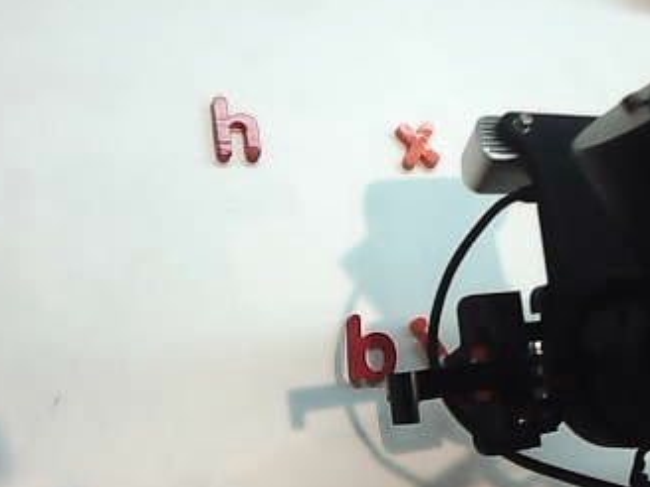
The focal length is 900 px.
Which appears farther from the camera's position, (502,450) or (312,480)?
(312,480)

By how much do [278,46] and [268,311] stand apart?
0.138 m

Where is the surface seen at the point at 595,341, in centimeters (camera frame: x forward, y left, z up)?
(29.3, -9.0, -3.3)

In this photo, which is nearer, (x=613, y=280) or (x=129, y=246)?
(x=613, y=280)

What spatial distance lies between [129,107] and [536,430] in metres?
0.241

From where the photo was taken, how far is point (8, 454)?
382mm

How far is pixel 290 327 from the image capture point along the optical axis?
1.396ft

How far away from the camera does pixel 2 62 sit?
1.400ft

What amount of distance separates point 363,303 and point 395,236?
40mm

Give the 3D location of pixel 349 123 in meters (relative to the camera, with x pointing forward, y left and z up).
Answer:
(0.464, -0.013, 0.061)

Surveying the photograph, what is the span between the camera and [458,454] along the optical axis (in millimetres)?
429

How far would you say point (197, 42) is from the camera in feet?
1.491

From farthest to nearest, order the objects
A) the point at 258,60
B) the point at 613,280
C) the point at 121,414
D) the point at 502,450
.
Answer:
the point at 258,60, the point at 121,414, the point at 502,450, the point at 613,280

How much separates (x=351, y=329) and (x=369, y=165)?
8.7cm

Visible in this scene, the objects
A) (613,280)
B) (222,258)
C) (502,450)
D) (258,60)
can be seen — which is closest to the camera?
(613,280)

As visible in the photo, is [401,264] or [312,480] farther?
[401,264]

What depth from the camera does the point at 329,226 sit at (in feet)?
1.461

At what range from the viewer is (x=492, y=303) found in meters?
0.328

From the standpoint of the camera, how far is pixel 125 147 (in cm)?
43.0

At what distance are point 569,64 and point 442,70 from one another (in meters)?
0.084

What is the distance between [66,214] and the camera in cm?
41.4

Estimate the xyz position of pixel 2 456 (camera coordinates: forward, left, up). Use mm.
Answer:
(381, 125, -84)

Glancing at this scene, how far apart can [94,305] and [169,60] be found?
0.124 m
